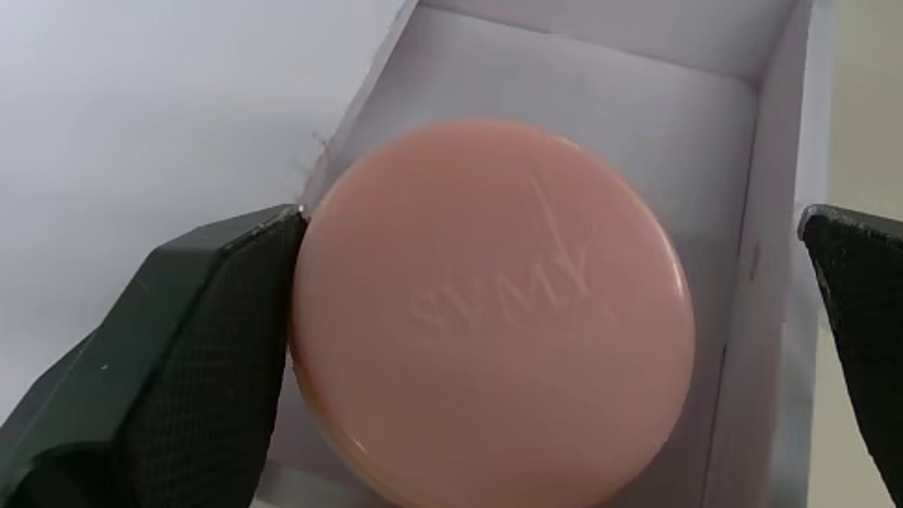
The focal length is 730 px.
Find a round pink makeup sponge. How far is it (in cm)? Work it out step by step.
Pixel: (494, 319)
Endpoints: (292, 326), (694, 326)
Size in pixels = 694 - 292 = 402 px
Actual size ≈ 4.8 cm
Distance from the camera = focal length × actual size / size in pixels = 730 × 4.8 / 402 = 8.7 cm
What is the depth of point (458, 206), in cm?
9.2
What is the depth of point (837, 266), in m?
0.093
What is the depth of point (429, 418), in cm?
8.0
